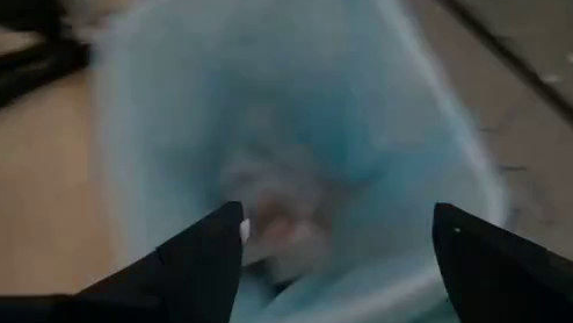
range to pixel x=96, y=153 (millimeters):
531
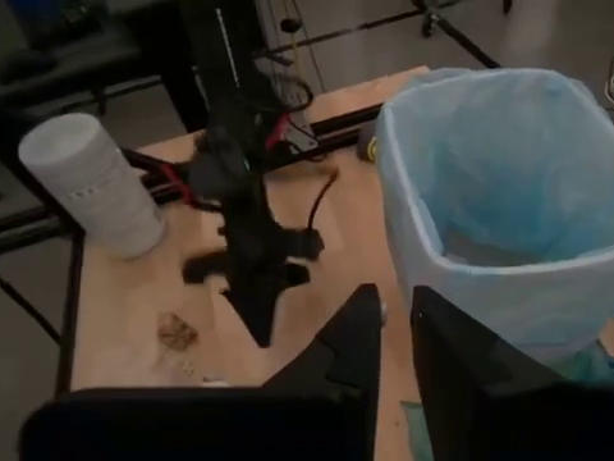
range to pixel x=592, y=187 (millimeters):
332
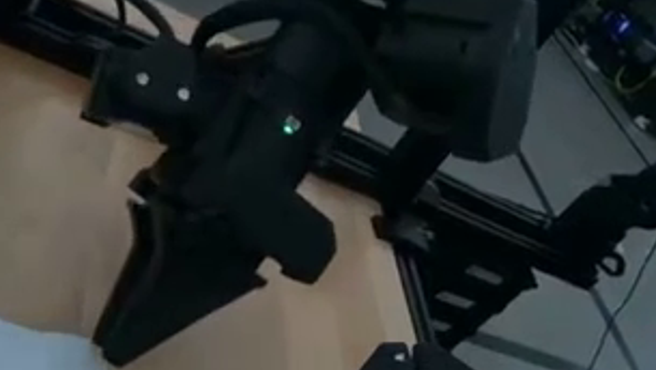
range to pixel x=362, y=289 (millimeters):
531
